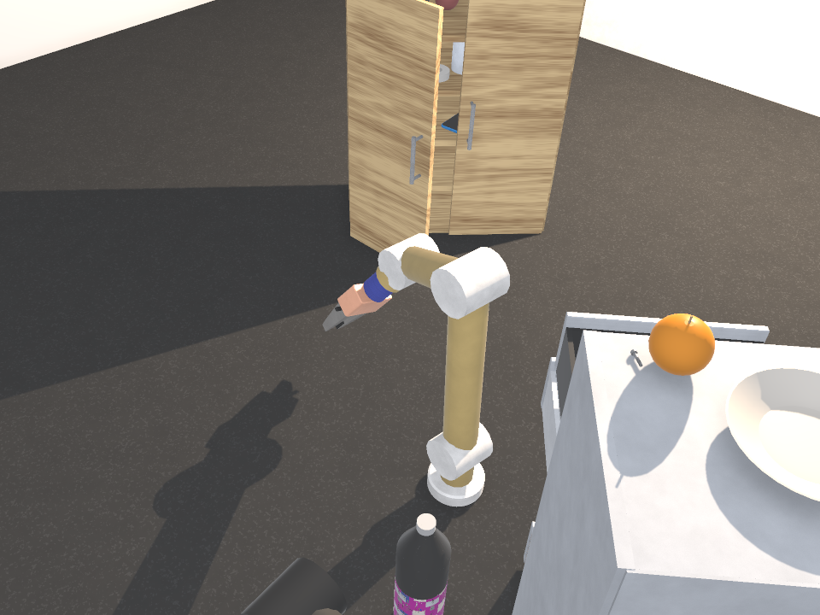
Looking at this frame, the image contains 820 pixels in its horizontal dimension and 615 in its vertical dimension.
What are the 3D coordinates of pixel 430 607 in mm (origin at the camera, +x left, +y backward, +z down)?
(-33, -1300, 496)

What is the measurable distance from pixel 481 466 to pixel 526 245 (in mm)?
841

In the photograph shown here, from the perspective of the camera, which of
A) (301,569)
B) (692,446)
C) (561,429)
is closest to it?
(301,569)

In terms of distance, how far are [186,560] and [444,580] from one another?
20.60 inches

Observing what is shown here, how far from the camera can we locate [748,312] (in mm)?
2090

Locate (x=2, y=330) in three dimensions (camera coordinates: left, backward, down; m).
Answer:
(1.000, -1.929, 0.058)

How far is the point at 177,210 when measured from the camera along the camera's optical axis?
7.678 ft

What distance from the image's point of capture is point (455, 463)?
1.50m

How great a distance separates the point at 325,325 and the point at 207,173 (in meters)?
0.96

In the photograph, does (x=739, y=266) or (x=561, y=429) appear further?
(x=739, y=266)

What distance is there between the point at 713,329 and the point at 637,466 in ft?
1.59

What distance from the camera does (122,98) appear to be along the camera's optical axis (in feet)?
9.36

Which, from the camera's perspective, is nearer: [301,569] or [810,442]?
[301,569]

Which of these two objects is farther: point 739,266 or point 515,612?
point 739,266

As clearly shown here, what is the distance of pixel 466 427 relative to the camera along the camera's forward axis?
1476 millimetres

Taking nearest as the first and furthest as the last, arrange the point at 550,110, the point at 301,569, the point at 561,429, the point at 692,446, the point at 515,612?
the point at 301,569
the point at 692,446
the point at 561,429
the point at 515,612
the point at 550,110

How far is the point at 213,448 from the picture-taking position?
1686 millimetres

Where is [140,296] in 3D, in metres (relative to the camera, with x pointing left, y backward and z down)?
(0.700, -2.043, -0.028)

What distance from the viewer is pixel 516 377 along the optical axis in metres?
1.88

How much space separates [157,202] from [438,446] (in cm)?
130.9

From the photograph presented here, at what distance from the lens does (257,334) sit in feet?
6.41

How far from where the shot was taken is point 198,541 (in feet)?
4.97

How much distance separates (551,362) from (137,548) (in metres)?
0.86
